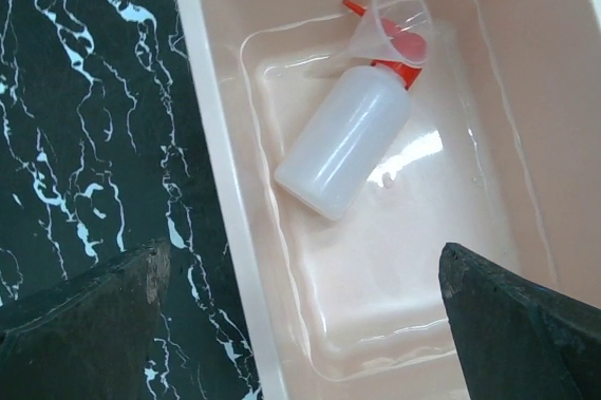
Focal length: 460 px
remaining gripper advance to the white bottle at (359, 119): 16.4 cm.
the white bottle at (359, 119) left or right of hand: Right.
